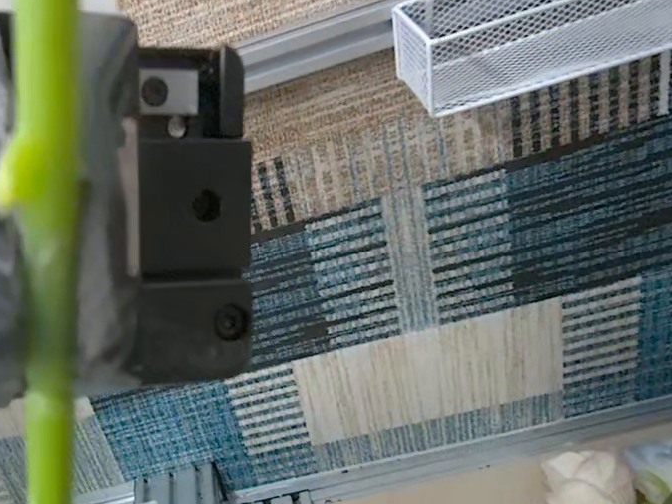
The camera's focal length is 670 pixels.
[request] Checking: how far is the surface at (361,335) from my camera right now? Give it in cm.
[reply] The camera is 68.5 centimetres from the surface at (361,335).
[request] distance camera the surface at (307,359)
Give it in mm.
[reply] 687 millimetres from the camera.
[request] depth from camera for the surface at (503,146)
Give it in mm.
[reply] The surface at (503,146) sits about 624 millimetres away.
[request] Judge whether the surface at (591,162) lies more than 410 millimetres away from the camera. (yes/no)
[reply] Yes
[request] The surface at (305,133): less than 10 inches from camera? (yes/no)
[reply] No
